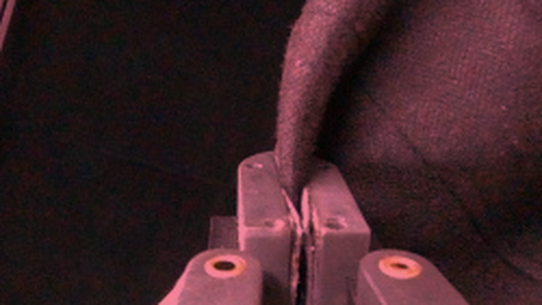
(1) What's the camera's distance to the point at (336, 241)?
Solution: 8 centimetres.
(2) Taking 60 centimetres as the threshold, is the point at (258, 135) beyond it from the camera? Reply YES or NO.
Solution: YES.
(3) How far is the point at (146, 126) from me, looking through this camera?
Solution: 123 centimetres.
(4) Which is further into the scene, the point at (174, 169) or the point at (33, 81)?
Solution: The point at (174, 169).
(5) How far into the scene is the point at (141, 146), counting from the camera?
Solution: 123 centimetres.
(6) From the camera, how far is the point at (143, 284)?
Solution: 132 centimetres.
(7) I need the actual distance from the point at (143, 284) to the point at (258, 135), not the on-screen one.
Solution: 54 centimetres.
